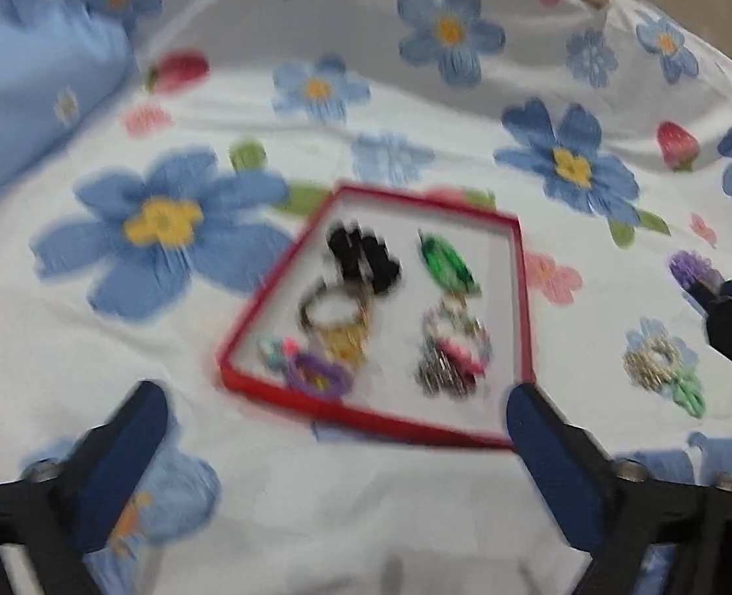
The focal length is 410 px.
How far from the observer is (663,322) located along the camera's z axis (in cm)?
36.9

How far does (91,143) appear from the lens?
17.30 inches

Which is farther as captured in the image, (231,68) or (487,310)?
(231,68)

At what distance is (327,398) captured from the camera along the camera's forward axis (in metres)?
0.26

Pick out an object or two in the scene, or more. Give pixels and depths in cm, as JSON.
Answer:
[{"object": "red tray", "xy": [521, 297], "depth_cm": 34.3}, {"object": "black scrunchie", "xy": [363, 254], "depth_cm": 38.1}, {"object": "flowered bedspread", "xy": [27, 363], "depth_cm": 22.5}]

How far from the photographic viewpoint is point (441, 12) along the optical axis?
499 millimetres

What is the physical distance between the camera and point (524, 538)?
7.17 inches

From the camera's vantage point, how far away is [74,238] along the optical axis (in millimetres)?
334

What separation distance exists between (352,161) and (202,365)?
35.4 centimetres

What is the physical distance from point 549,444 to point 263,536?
0.13 meters

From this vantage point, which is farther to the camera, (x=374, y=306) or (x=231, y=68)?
(x=231, y=68)

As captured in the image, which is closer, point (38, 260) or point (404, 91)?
point (38, 260)

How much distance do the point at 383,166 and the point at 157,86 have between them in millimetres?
400

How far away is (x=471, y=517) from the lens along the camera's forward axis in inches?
7.24

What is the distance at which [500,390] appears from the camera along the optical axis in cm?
28.9

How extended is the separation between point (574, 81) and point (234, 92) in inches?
22.52

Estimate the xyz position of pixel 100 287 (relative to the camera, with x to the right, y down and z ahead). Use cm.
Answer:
(-23.2, -0.5, 30.1)

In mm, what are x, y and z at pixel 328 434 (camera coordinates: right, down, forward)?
(-23, 86, 245)
